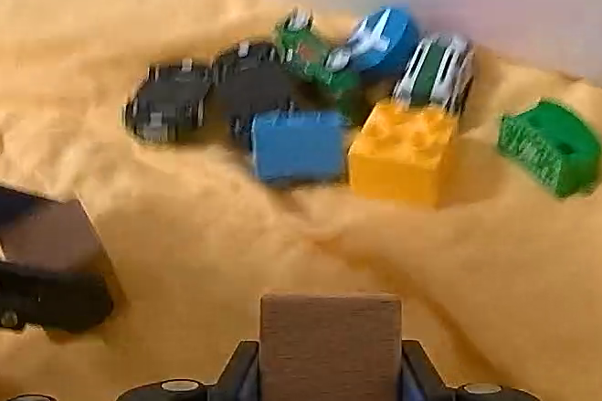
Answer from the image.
**Question:** If someone viewed this photo upside down, would the white-green car look lower than the yellow toy brick at x=399, y=156 to them?
**Answer:** yes

**Question:** With y growing downward, would a filter keeping objects whose y is greater than the y of the yellow toy brick at x=399, y=156 keep the white-green car?
**Answer:** no

